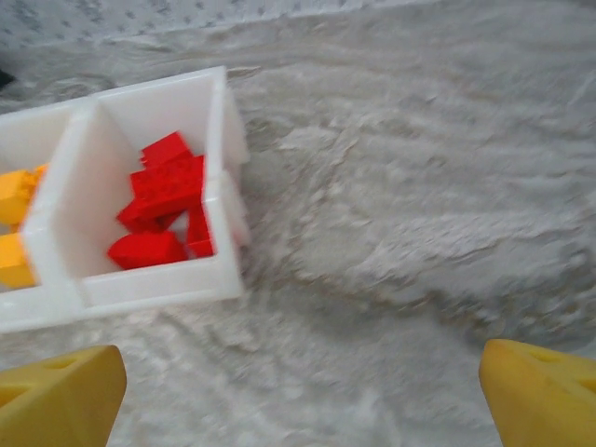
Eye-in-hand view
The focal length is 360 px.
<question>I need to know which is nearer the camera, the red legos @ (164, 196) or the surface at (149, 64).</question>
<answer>red legos @ (164, 196)</answer>
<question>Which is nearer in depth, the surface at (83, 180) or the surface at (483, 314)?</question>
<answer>surface at (483, 314)</answer>
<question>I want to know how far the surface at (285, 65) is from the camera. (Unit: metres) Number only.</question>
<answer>0.419</answer>
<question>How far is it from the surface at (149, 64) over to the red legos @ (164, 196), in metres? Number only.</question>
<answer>0.303</answer>
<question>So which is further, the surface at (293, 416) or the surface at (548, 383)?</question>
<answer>surface at (293, 416)</answer>
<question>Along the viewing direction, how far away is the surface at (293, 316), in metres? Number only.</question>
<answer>0.247</answer>
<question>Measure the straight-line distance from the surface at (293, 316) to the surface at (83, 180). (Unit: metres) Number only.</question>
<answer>0.183</answer>
